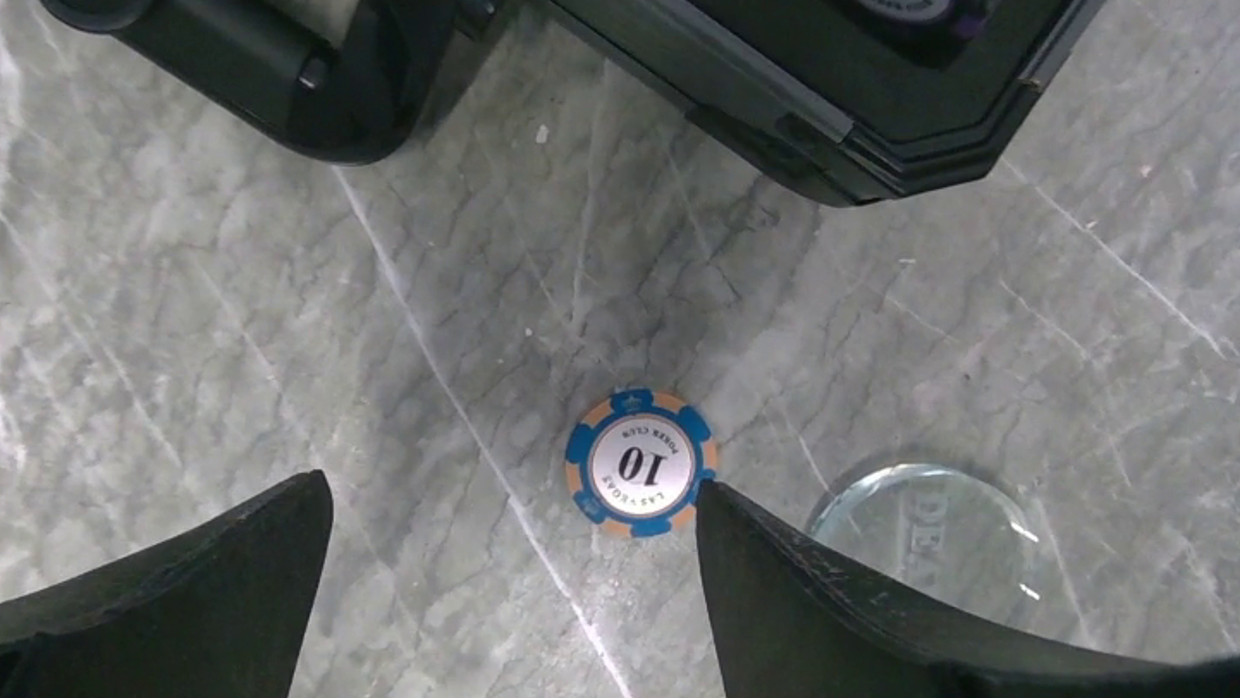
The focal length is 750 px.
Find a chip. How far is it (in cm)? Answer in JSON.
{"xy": [640, 446], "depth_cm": 19.5}
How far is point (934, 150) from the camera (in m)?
0.133
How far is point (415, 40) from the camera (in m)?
0.142
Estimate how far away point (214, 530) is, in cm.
10.8
